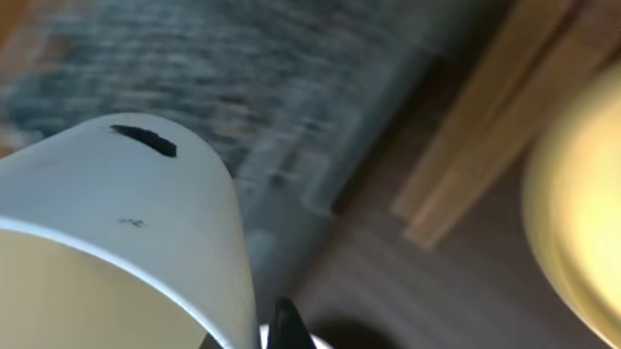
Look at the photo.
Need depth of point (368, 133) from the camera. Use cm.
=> 38.5 centimetres.
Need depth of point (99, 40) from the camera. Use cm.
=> 66.1 centimetres.
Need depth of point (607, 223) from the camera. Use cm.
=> 30.9 centimetres.
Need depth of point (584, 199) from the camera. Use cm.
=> 31.8 centimetres.
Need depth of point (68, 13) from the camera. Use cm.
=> 64.0 centimetres.
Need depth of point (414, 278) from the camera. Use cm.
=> 35.9 centimetres.
